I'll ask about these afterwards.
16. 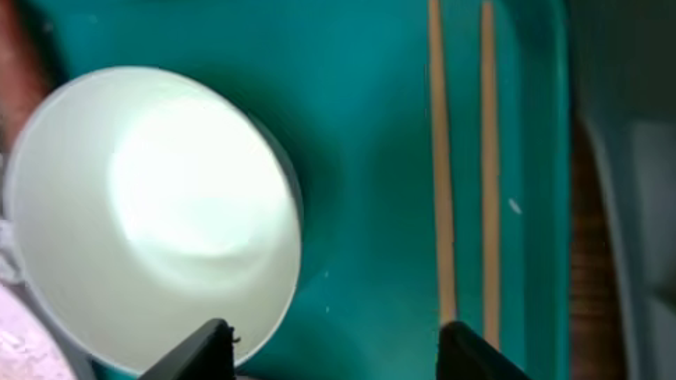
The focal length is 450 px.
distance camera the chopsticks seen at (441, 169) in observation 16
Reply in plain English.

Along the camera's viewing axis, the chopsticks seen at (441, 169) in observation 16 is 18.6 centimeters out.

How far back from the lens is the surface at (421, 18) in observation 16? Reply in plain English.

Measured from the camera, the surface at (421, 18) in observation 16 is 17.6 centimeters away.

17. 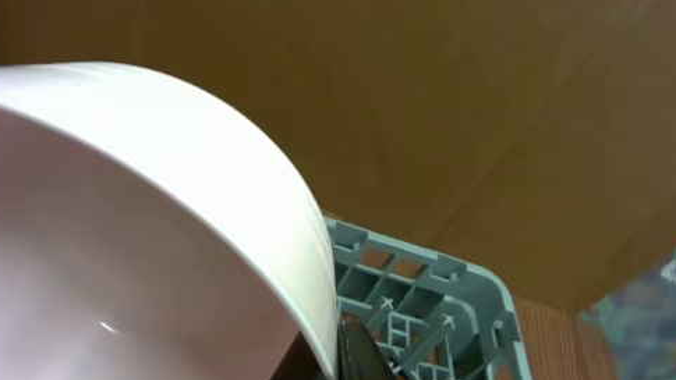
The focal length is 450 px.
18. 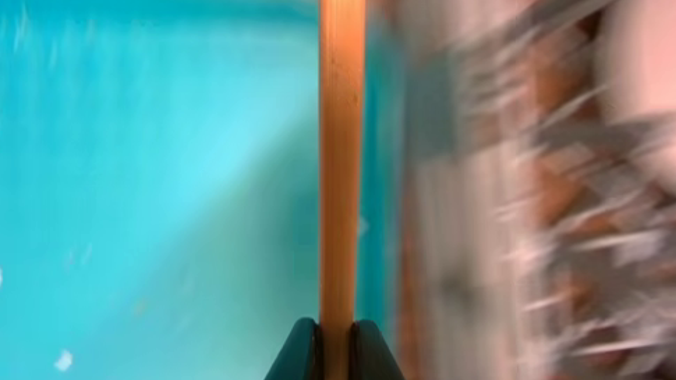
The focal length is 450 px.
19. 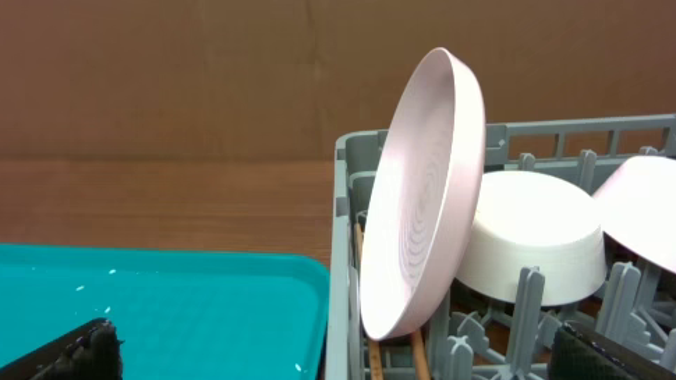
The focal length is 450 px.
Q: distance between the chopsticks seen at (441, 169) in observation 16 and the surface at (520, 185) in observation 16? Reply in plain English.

Going straight from the chopsticks seen at (441, 169) in observation 16 to the surface at (520, 185) in observation 16 covers 3.2 centimeters.

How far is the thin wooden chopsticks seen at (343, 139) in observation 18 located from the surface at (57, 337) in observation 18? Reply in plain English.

In the real scene, the thin wooden chopsticks seen at (343, 139) in observation 18 and the surface at (57, 337) in observation 18 are separated by 21.7 centimeters, point to point.

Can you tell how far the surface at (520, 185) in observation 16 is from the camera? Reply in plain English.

The camera is separated from the surface at (520, 185) in observation 16 by 18.2 centimeters.

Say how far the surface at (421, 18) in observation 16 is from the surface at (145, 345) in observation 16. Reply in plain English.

Between the surface at (421, 18) in observation 16 and the surface at (145, 345) in observation 16, the distance is 17.5 centimeters.

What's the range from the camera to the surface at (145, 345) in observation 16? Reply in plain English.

Seen from the camera, the surface at (145, 345) in observation 16 lies at a depth of 19.0 centimeters.

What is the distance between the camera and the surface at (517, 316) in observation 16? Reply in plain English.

The range from the camera to the surface at (517, 316) in observation 16 is 19.4 centimeters.

